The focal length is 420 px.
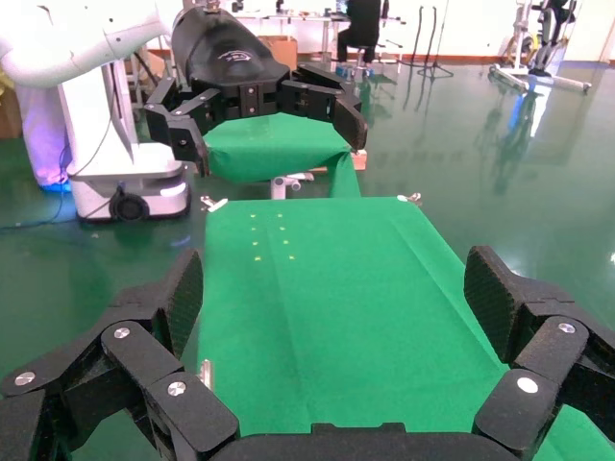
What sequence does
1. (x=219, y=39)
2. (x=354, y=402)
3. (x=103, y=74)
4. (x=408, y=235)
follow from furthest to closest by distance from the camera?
1. (x=103, y=74)
2. (x=408, y=235)
3. (x=354, y=402)
4. (x=219, y=39)

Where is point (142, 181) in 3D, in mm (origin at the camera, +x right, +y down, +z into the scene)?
(-797, -234, 2027)

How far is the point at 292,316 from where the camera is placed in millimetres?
781

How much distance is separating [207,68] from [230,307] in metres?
0.552

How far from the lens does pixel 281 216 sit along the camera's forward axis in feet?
3.548

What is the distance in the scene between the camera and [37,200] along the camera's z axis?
87.97 inches

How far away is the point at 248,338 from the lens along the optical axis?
2.403 ft

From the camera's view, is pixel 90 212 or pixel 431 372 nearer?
pixel 431 372

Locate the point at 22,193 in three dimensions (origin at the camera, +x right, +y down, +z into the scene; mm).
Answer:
(-1575, -204, 2302)

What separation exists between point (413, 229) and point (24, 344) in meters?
1.351

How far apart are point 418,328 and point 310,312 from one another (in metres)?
0.199

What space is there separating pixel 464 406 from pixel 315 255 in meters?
0.437

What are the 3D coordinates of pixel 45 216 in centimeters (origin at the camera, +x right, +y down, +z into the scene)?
(-131.8, -7.0, 209.8)

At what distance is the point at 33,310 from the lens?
155.5 cm

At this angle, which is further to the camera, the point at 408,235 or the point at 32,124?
the point at 32,124

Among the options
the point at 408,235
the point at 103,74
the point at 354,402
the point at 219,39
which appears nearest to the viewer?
the point at 219,39

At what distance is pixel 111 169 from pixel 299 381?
5.555 feet

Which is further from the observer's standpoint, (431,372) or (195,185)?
(195,185)

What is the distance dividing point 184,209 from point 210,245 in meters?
1.260

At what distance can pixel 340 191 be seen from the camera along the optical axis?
155.6 centimetres

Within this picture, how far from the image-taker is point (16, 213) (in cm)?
212.1

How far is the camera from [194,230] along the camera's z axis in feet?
6.597

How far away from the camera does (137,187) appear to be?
2.034m
